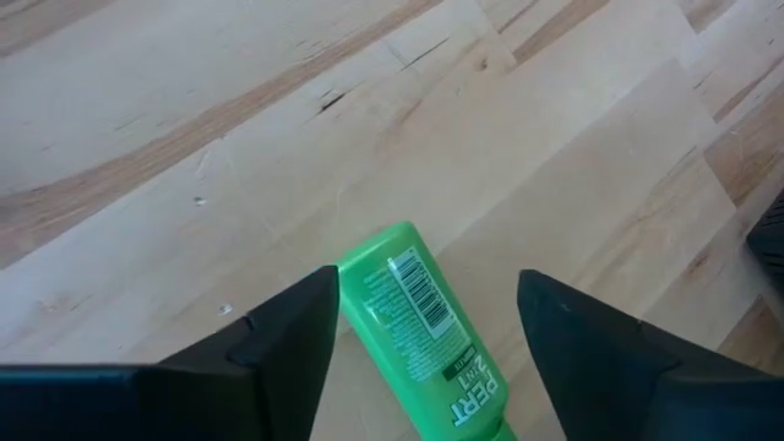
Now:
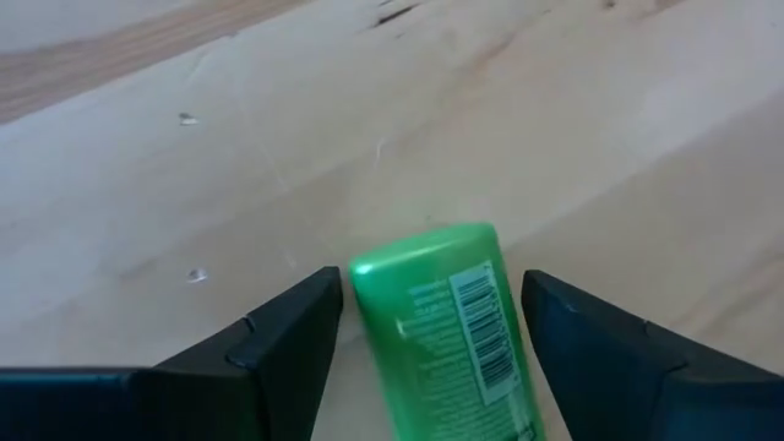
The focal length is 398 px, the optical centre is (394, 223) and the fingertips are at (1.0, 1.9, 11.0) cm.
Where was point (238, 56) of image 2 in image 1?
[229, 150]
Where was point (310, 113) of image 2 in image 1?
[286, 180]
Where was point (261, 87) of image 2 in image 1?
[248, 168]
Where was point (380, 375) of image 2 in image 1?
[362, 349]
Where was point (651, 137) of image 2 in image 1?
[527, 154]
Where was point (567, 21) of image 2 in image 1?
[457, 83]
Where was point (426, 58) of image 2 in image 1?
[360, 126]
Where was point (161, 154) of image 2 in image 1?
[185, 228]
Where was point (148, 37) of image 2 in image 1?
[164, 150]
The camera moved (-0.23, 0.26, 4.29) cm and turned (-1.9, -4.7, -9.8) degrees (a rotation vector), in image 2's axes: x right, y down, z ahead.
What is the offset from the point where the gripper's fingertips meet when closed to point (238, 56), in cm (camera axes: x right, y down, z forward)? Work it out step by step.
In image 1: (229, 150)
Lens distortion: small
With the camera's turn undone = (229, 150) rotated by (1.9, 4.7, 9.8) degrees = (280, 115)
Shift in y = 115 - 56 = 59 px
Pixels from centre = 115 - 223 = -108 px
Depth = (focal length * move down - pixels from centre * move ahead) / shift = (398 * 0.26 - (-108) * 4.29) / 59 = (103.48 - (-463.32)) / 59 = 566.8 / 59 = 9.6 cm
Right of the camera = (x - centre x) * depth / focal length = (238 - 394) * 9.6 / 398 = -3.8 cm
Down from the camera = (y - centre y) * depth / focal length = (56 - 223) * 9.6 / 398 = -4.0 cm
Offset = (right, down, depth) - fingertips = (-3.8, -4.0, 9.6) - (1.0, 1.9, 11.0) = (-4.8, -5.9, -1.4) cm
If I closed now, would that point be between the fingertips? no
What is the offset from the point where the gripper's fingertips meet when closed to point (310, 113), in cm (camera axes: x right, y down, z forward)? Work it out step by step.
In image 1: (286, 180)
Lens distortion: small
With the camera's turn undone = (286, 180) rotated by (1.9, 4.7, 9.8) degrees = (330, 153)
Shift in y = 153 - 113 = 40 px
Pixels from centre = 153 - 223 = -70 px
Depth = (focal length * move down - pixels from centre * move ahead) / shift = (398 * 0.26 - (-70) * 4.29) / 40 = (103.48 - (-300.3)) / 40 = 403.78 / 40 = 10.1 cm
Right of the camera = (x - centre x) * depth / focal length = (310 - 394) * 10.1 / 398 = -2.1 cm
Down from the camera = (y - centre y) * depth / focal length = (113 - 223) * 10.1 / 398 = -2.8 cm
Offset = (right, down, depth) - fingertips = (-2.1, -2.8, 10.1) - (1.0, 1.9, 11.0) = (-3.1, -4.7, -0.9) cm
If I closed now, would that point be between the fingertips? no
